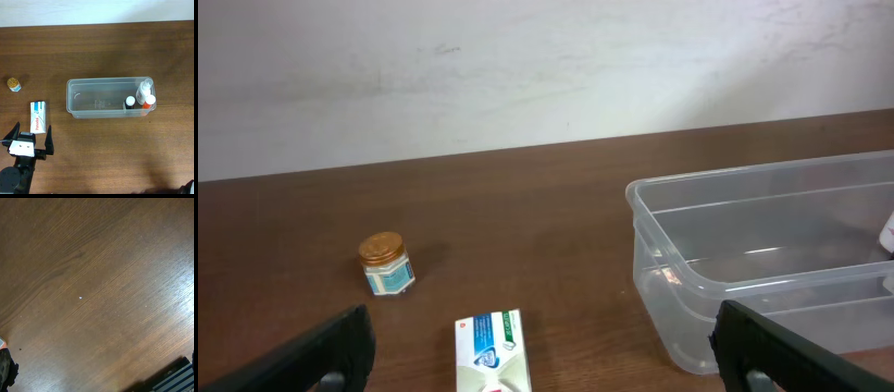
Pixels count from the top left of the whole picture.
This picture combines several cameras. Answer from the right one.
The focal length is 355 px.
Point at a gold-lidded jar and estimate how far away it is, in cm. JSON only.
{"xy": [385, 264], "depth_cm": 31.1}
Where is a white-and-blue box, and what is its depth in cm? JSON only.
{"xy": [489, 347], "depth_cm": 24.9}
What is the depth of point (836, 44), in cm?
61.7
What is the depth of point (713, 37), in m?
0.575
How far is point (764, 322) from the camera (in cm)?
7.8
